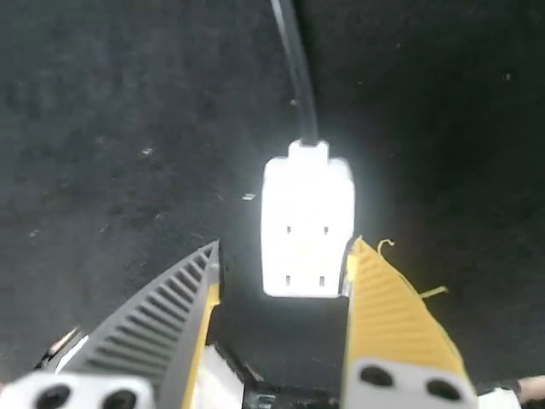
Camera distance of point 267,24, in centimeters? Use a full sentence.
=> The distance from the camera to point 267,24 is 10.7 cm.
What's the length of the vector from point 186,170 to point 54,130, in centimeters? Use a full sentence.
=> A straight line from point 186,170 to point 54,130 would be 4.5 cm long.
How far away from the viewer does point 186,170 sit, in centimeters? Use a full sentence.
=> The depth of point 186,170 is 13.8 cm.
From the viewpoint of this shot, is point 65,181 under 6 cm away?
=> Nope
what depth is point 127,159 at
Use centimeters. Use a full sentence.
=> Point 127,159 is at a depth of 13.6 cm.
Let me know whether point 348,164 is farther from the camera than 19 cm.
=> Nope
